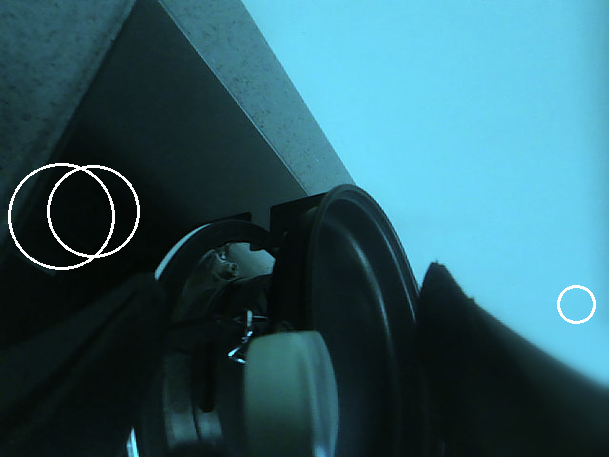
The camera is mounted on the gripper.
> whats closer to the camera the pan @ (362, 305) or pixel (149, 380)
pixel (149, 380)
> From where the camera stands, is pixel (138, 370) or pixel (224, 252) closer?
pixel (138, 370)
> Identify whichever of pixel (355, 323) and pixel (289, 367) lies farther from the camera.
pixel (355, 323)
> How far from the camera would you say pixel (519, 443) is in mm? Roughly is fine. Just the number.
72
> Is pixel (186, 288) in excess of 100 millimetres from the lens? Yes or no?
Yes
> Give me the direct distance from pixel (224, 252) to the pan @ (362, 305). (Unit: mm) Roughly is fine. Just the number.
87
